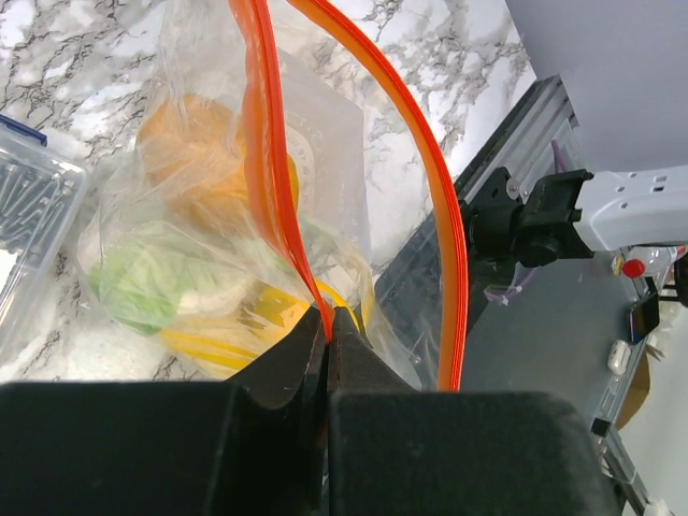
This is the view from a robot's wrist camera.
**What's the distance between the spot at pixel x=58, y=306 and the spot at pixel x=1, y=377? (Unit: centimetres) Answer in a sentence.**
The actual distance between the spot at pixel x=58, y=306 and the spot at pixel x=1, y=377 is close to 5.2 centimetres.

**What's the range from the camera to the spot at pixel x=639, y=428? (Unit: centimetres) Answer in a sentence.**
From the viewpoint of this photo, the spot at pixel x=639, y=428 is 215.4 centimetres away.

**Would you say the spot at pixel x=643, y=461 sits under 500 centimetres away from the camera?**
yes

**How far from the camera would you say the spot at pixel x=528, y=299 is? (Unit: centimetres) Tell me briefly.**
The spot at pixel x=528, y=299 sits 60.8 centimetres from the camera.

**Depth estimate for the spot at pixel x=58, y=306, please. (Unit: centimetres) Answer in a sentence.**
The spot at pixel x=58, y=306 appears at a camera distance of 27.9 centimetres.

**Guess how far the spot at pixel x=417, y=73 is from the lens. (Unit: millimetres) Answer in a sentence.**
Measured from the camera, the spot at pixel x=417, y=73 is 472 millimetres away.

